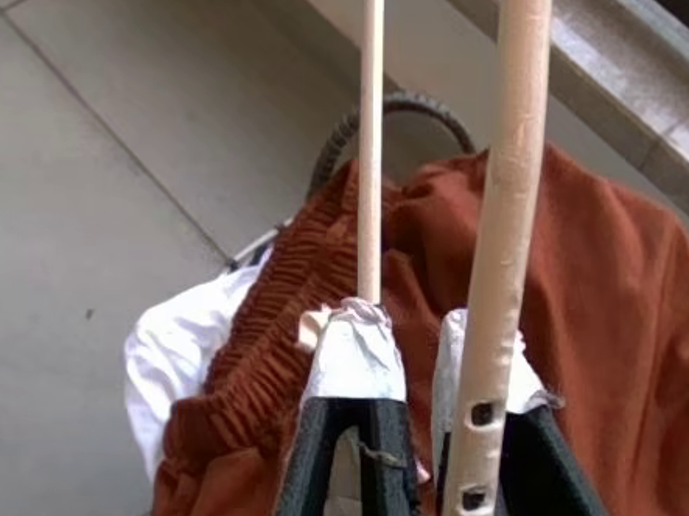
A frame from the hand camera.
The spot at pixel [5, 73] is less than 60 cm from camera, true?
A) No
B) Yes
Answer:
A
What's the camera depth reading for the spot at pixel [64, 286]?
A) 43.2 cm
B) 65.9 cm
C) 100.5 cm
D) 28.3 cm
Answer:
C
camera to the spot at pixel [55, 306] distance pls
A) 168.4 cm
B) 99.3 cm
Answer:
B
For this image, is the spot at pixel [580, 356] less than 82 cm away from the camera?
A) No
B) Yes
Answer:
B
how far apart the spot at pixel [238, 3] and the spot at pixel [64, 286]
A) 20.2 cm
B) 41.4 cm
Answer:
B
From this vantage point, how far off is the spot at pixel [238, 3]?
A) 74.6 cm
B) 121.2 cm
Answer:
B
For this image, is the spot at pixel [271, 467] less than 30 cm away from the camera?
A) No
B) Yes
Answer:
A
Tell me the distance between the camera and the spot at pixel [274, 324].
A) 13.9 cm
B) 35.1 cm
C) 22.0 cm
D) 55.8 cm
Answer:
D
